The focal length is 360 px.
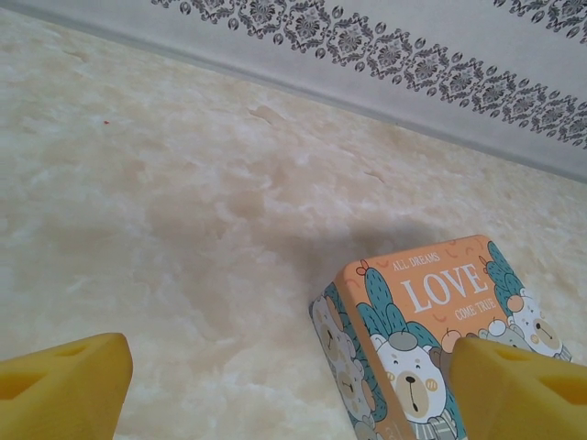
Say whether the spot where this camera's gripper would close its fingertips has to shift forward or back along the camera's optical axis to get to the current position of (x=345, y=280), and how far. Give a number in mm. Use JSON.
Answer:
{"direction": "forward", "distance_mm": 166}

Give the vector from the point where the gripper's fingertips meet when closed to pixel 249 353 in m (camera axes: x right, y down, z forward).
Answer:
(-0.030, 0.067, 0.186)

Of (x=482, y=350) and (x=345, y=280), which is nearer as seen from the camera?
(x=482, y=350)

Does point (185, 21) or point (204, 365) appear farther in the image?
point (185, 21)

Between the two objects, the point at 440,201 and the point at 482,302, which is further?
the point at 440,201

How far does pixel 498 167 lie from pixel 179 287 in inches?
20.27

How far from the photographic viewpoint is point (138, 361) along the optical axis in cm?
25.1

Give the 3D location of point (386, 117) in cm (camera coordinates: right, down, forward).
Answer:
(15.0, -15.9, 54.4)

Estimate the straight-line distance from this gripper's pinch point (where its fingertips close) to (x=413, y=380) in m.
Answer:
0.172

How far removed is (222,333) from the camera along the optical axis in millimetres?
281

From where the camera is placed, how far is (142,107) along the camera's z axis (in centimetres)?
38.5

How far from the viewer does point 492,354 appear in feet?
0.260

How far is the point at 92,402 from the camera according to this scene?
0.078 meters

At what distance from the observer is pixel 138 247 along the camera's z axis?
11.70 inches

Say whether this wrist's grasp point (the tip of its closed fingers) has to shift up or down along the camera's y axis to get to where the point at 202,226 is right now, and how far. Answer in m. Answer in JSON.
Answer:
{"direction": "up", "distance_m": 0.031}

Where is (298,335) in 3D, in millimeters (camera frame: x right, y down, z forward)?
(9, 94, 301)

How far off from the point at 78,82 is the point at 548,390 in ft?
1.463

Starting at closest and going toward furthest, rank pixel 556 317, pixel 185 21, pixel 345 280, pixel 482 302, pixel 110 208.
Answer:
pixel 345 280 → pixel 482 302 → pixel 110 208 → pixel 556 317 → pixel 185 21

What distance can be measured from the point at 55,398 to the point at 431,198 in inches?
18.07

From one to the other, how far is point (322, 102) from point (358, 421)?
1.280 ft

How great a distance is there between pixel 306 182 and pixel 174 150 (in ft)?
0.472

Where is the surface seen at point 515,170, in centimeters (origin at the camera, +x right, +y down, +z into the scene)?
(36.5, -8.3, 57.0)

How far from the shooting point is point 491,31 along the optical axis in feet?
1.523

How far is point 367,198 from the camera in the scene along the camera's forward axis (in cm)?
42.0

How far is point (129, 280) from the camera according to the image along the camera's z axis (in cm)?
28.1

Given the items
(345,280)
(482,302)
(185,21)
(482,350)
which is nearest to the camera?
(482,350)

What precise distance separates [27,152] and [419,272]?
1.139 feet
